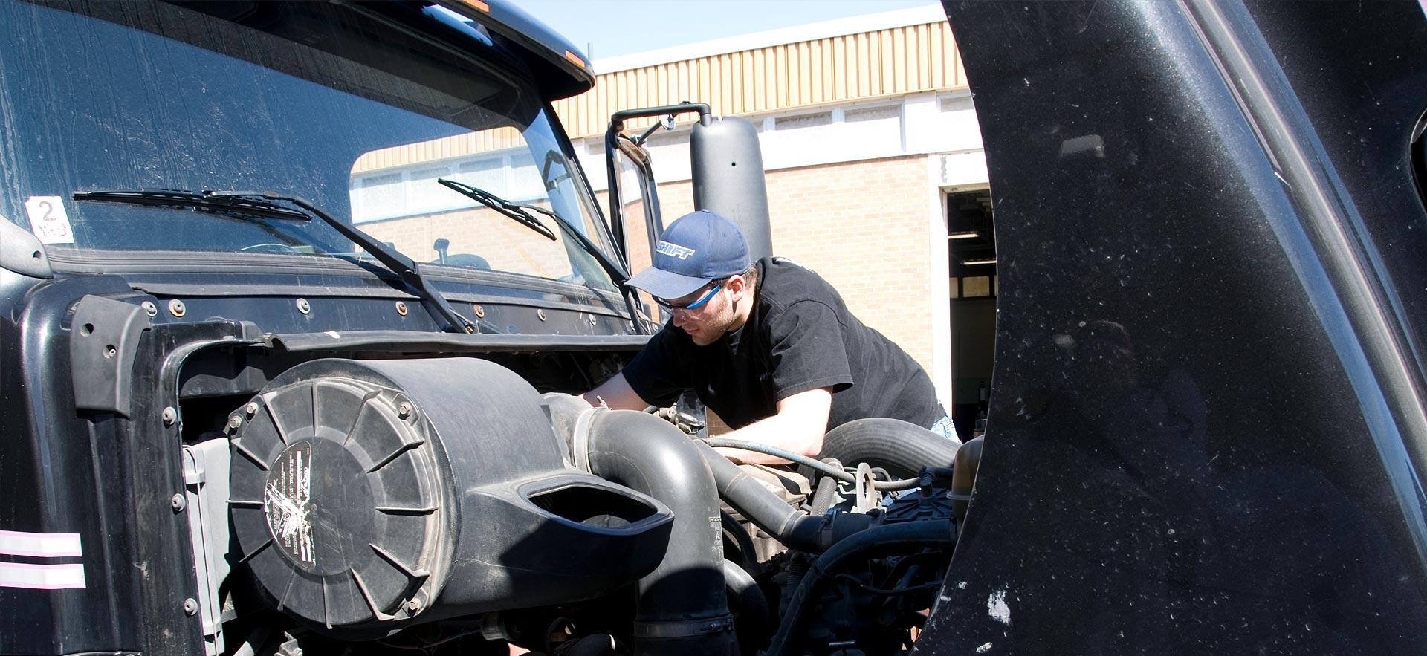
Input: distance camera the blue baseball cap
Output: around 306 centimetres
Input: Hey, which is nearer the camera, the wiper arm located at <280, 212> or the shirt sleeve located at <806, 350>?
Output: the wiper arm
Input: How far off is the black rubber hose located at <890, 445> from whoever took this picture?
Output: around 302 centimetres
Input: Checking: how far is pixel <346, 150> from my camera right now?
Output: around 271 centimetres
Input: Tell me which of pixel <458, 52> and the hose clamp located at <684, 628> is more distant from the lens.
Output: pixel <458, 52>
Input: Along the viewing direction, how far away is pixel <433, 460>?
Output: around 203 centimetres
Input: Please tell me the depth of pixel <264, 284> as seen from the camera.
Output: around 239 centimetres
